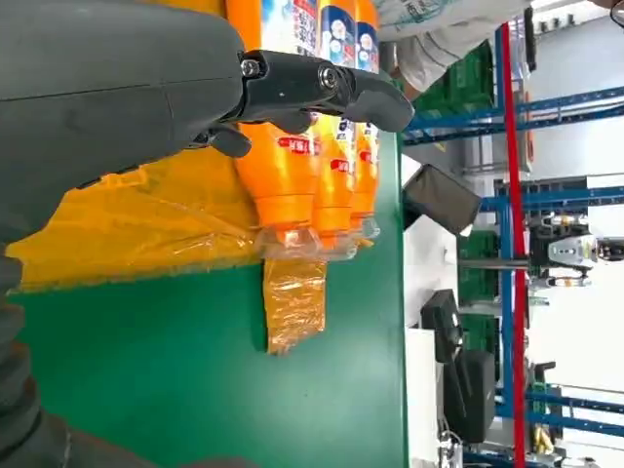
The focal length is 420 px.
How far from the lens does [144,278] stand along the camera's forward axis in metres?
0.313

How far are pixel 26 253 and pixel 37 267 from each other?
1.1cm

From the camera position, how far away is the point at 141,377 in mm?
306

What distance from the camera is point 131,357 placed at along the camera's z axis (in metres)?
0.299

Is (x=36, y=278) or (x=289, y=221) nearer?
(x=36, y=278)

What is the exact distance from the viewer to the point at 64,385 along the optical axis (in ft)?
0.837

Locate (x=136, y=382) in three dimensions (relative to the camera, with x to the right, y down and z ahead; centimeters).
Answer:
(-12.9, 10.9, 30.3)

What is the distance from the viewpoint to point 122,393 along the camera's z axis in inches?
11.46

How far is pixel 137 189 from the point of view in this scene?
0.304m

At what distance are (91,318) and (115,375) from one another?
1.83 inches

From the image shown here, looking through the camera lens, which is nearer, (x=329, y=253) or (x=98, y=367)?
(x=98, y=367)

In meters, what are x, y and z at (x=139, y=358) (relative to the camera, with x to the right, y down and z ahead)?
(-0.128, 0.092, 0.306)

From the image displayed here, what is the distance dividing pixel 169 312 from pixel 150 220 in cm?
7.6

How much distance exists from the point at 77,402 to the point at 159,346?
2.78 inches

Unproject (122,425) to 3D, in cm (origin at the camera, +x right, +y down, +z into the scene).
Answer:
(-13.4, 13.6, 29.0)

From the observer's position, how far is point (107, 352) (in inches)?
11.11

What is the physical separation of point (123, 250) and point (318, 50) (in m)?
0.253

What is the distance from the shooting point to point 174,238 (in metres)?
0.334

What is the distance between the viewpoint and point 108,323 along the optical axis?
11.18 inches

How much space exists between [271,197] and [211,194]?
0.175 feet
